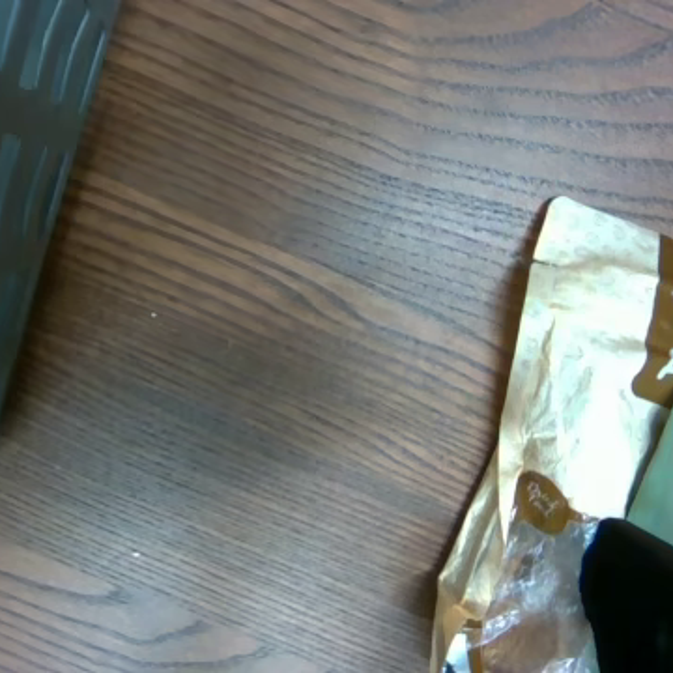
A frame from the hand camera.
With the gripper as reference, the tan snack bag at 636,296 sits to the right.
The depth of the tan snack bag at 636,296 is 21.5 cm.
